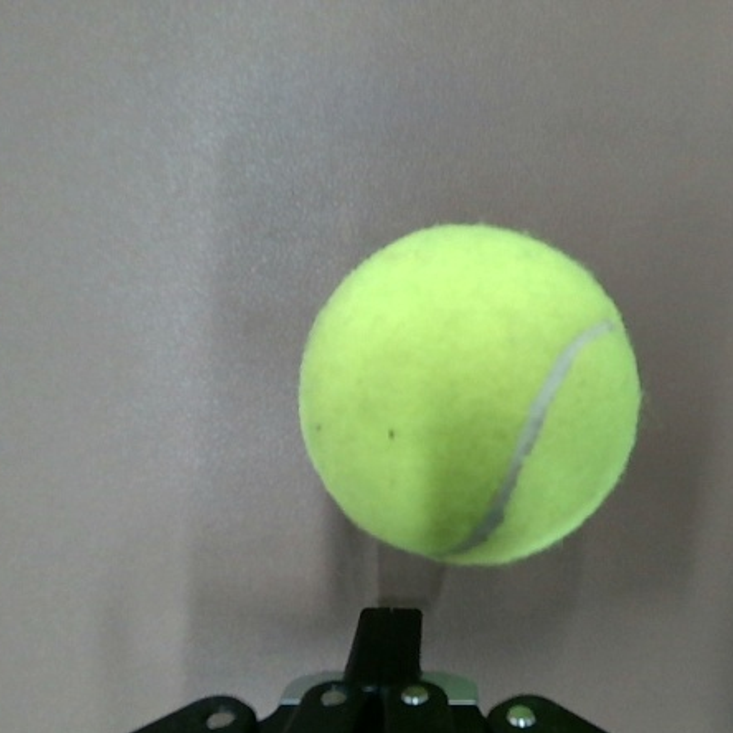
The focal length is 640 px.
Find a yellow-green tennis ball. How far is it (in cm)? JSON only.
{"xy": [469, 387], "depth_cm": 10.5}
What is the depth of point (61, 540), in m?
0.15
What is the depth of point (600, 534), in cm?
16.5
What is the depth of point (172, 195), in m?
0.15
